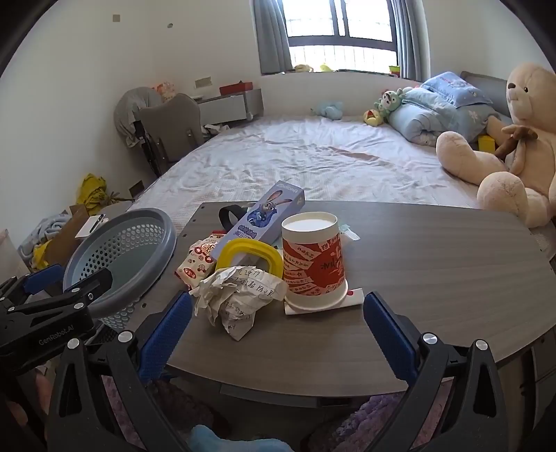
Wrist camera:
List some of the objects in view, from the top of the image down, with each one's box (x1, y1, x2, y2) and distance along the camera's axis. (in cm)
1. red box: [219, 81, 253, 96]; 134.1 cm
2. gray chair: [137, 94, 204, 172]; 117.9 cm
3. blue plush toy: [311, 102, 343, 120]; 135.0 cm
4. purple cartoon box: [211, 181, 305, 260]; 27.1 cm
5. gray plastic basket: [63, 209, 177, 331]; 43.1 cm
6. red white paper bucket: [282, 212, 348, 310]; 18.7 cm
7. red white snack packet: [175, 234, 224, 290]; 25.9 cm
8. crumpled paper: [190, 266, 288, 341]; 18.8 cm

